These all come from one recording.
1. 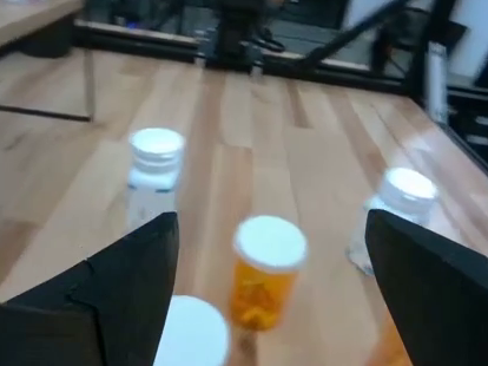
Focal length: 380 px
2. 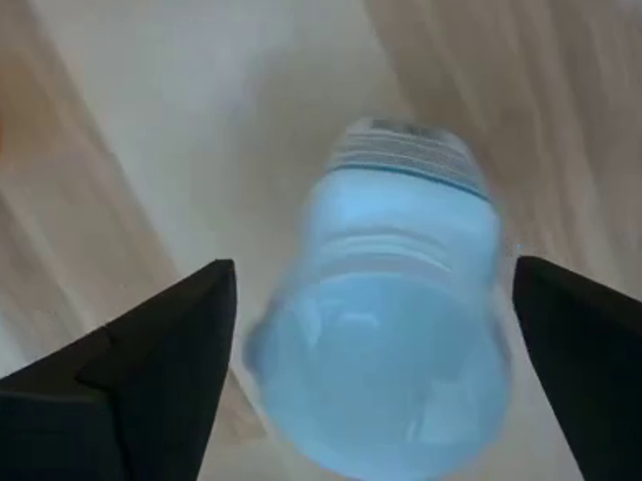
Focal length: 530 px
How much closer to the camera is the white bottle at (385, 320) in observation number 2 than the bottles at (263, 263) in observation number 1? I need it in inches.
5.7 inches
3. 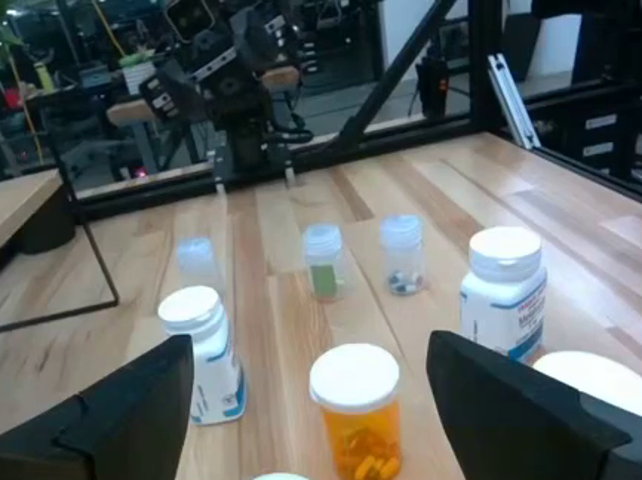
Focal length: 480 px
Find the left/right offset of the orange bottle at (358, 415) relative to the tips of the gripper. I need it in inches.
Right: 1.3 inches
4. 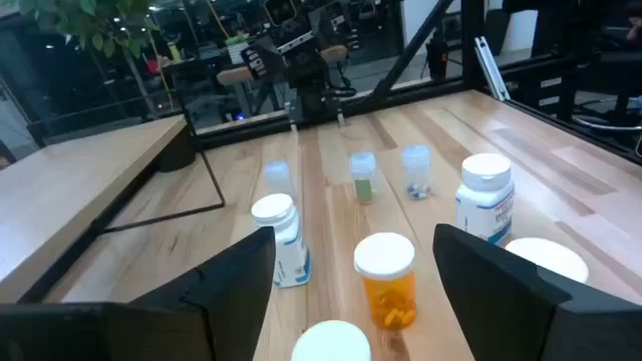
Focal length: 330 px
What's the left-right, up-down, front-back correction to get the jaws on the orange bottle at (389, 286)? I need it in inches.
Right: 1.4 inches; down: 3.6 inches; forward: 3.7 inches
